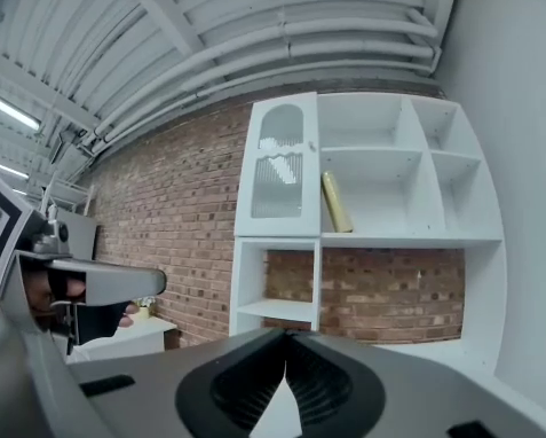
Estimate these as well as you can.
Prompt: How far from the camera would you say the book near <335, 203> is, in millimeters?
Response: About 552 mm.

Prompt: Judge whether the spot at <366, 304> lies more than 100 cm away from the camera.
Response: No.

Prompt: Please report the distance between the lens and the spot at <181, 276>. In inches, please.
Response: About 40.3 in.

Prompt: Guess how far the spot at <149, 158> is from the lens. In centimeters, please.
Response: About 153.9 cm.

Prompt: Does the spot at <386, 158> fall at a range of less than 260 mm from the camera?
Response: No.

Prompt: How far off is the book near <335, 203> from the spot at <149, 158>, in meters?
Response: About 1.842 m.

